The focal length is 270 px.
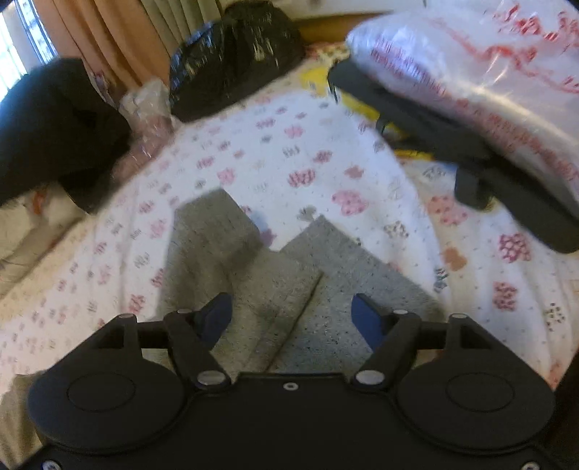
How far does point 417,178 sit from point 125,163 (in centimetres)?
49.6

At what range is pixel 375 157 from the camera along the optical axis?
26.2 centimetres

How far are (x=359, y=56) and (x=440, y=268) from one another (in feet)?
0.748

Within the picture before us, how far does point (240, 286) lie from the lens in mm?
204

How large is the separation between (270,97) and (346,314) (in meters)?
0.435

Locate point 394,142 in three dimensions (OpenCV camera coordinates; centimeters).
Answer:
(11.2, -10.2, 27.0)

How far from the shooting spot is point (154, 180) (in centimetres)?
40.3

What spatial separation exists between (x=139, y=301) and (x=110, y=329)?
0.198 meters

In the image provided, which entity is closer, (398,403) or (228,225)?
(398,403)

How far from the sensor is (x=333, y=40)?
22.43 inches

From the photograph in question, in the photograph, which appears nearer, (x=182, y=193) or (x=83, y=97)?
(x=182, y=193)

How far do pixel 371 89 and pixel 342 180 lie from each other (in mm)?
121

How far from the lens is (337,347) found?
156mm

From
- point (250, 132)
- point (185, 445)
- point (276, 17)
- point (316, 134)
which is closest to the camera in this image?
point (185, 445)

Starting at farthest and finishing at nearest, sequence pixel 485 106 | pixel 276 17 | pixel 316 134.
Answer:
pixel 276 17
pixel 316 134
pixel 485 106

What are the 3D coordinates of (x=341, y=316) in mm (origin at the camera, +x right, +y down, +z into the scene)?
(32, 53, 168)

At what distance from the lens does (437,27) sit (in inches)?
6.13

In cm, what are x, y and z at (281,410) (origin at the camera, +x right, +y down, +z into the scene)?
(-0.2, 3.6, 4.7)

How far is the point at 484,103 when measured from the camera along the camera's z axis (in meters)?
0.138

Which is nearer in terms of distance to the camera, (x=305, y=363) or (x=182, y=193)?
(x=305, y=363)

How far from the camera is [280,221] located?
0.252 metres

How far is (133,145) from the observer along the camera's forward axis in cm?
45.4

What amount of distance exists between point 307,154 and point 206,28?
1.485 feet
